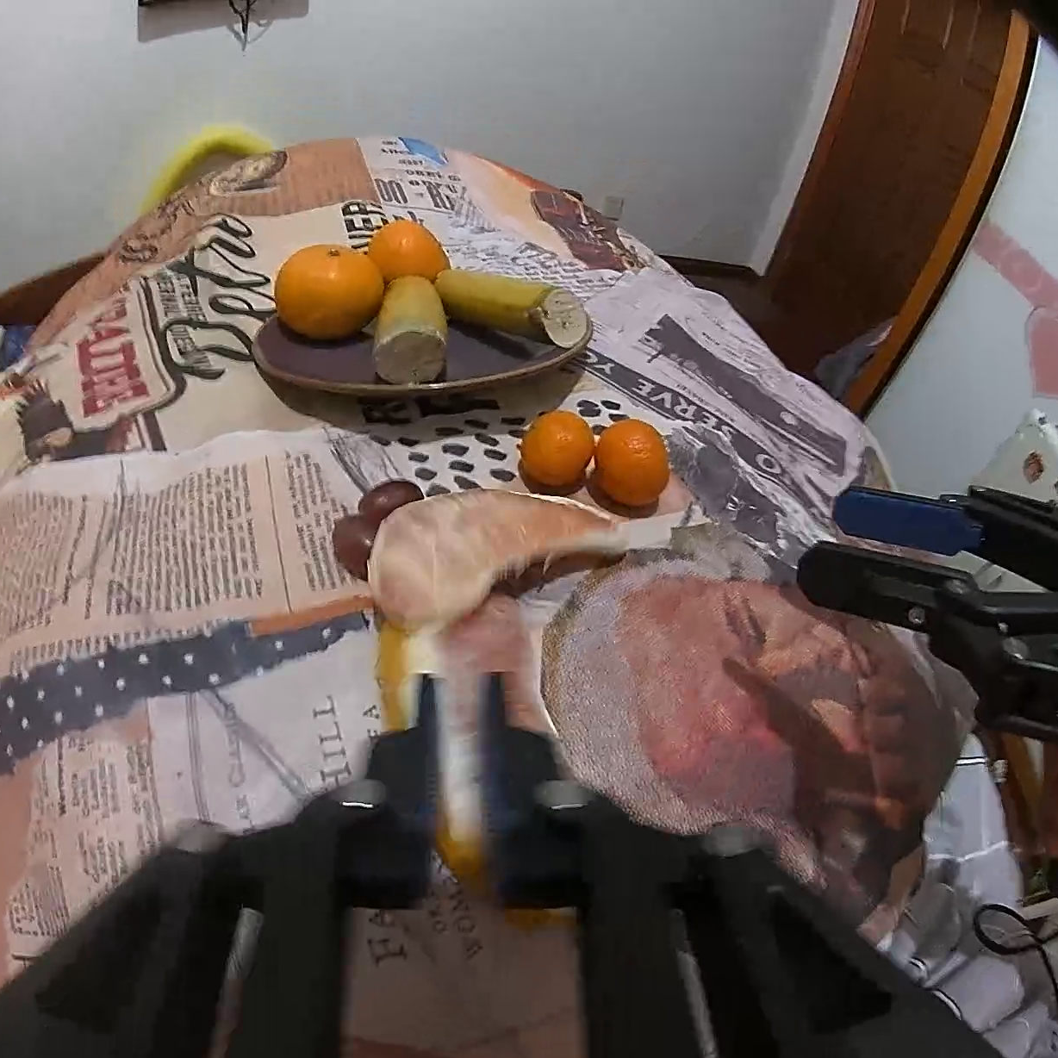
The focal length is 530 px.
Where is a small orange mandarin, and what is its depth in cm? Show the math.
Position in the image: (557, 444)
Edges: (519, 449), (593, 449)
Size in pixels = 593 − 519 = 74 px
True size ≈ 3.1 cm
Depth = focal length × true size / size in pixels = 530 × 3.1 / 74 = 22.2 cm
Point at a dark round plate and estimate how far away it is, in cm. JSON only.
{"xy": [480, 356], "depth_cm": 28.0}
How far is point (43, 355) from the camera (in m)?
0.277
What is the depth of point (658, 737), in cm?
15.8
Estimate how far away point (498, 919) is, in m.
0.119
